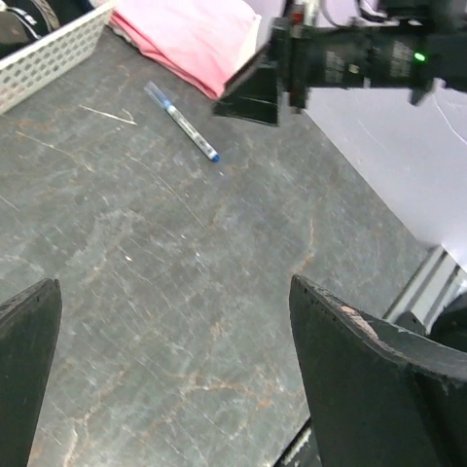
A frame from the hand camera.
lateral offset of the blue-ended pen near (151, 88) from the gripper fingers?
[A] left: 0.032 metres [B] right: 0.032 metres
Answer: A
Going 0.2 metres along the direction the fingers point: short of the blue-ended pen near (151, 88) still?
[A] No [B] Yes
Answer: B
